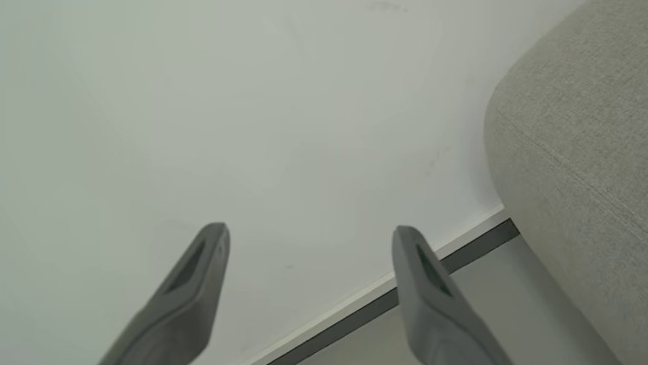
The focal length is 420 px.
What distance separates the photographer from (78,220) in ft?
2.08

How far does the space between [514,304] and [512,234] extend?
0.435ft

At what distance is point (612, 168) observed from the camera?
10.47 inches

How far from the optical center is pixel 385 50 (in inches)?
21.66

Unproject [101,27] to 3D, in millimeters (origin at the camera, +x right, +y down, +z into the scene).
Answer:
(-275, -191, 510)

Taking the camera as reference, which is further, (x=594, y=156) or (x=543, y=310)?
(x=543, y=310)

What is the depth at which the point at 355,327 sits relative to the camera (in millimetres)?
784

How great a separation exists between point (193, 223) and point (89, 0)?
33.1 cm

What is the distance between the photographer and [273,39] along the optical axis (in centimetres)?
53.3

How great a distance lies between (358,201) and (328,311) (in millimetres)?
244

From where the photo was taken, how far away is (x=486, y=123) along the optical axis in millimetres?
457

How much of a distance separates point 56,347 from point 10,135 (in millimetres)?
445

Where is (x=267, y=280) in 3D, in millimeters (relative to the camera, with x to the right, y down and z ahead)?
(-103, 173, 718)

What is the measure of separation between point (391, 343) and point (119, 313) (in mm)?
495

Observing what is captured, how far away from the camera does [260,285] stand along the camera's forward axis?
72.2 centimetres

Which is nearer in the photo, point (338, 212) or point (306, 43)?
point (306, 43)

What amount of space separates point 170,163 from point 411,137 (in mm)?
353

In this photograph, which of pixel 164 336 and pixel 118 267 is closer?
pixel 164 336

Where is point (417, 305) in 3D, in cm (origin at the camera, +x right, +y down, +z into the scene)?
(1.9, 2.5, 8.4)

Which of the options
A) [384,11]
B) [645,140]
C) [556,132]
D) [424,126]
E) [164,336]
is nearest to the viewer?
[164,336]

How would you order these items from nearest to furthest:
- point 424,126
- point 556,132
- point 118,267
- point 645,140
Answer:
1. point 645,140
2. point 556,132
3. point 424,126
4. point 118,267

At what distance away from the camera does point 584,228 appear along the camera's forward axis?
28.2 centimetres

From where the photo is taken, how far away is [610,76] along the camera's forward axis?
30.2cm
